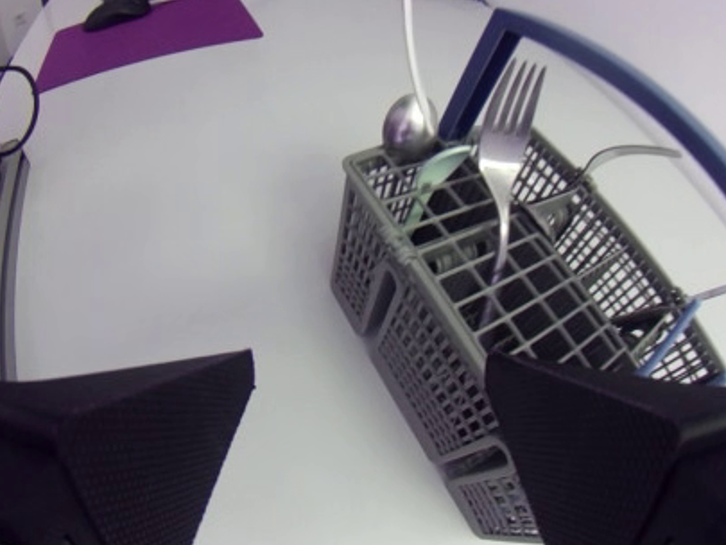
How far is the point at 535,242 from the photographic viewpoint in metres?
0.18

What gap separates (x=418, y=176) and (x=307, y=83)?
32.2 cm

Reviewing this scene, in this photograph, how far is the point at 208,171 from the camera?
0.34 m

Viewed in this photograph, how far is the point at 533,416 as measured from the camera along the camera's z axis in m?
0.08

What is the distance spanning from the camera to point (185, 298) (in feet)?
0.90

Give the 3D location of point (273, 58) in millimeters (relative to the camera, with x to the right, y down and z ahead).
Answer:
(-119, -277, 469)

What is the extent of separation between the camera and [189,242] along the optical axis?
29.8 cm

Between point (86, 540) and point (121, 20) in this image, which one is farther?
point (121, 20)

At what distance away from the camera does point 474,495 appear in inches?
7.75

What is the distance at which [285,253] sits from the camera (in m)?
0.31

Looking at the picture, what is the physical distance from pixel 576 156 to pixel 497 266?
15.05 inches

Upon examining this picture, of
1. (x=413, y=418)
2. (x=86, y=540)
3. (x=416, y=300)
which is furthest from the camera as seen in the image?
(x=413, y=418)

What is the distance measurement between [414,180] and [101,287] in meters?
0.24

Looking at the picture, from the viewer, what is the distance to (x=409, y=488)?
22.6 centimetres

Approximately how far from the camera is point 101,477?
4.1 cm

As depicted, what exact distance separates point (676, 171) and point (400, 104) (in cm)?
60.0

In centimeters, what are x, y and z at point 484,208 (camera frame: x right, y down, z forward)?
(6.0, -3.1, 19.4)

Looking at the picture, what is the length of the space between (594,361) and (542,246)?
61 millimetres

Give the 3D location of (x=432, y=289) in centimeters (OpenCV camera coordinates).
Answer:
(2.9, 0.7, 16.6)

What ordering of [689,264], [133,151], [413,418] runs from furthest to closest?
[689,264]
[133,151]
[413,418]

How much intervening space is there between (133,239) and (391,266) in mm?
223

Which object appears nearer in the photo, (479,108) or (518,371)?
(518,371)

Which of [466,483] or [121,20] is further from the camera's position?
[121,20]
